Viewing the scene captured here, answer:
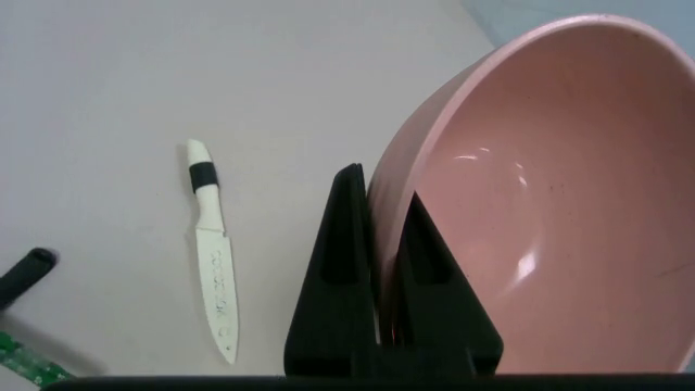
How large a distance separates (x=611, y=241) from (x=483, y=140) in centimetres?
7.1

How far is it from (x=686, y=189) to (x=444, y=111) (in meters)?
0.12

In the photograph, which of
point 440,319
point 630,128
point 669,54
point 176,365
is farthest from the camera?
point 176,365

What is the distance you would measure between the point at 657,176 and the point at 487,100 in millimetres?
74

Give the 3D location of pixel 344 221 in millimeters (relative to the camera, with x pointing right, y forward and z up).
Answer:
(-1, 94, -5)

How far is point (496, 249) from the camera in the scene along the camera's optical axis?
161mm

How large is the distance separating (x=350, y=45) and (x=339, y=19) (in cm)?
5.2

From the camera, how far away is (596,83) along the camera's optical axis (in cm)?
12.1

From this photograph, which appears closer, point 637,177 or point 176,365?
point 637,177

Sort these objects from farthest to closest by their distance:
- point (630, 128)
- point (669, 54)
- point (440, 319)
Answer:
point (630, 128) → point (669, 54) → point (440, 319)

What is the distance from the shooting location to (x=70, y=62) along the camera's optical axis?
0.28 meters

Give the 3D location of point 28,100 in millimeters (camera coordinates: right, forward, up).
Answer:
(-232, 254, 74)

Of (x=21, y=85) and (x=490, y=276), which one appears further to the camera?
(x=21, y=85)

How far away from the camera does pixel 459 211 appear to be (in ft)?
0.51

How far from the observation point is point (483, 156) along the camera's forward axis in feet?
0.50

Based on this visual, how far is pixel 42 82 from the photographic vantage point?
0.26 metres

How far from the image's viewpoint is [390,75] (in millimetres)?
424

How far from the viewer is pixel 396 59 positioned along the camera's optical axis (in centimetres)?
44.4

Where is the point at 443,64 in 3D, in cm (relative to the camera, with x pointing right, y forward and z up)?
(13.2, 48.0, 18.7)

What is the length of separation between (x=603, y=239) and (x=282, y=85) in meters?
0.30

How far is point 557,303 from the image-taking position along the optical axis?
0.15 metres

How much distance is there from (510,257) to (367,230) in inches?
3.94

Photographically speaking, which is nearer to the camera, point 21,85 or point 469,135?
point 469,135
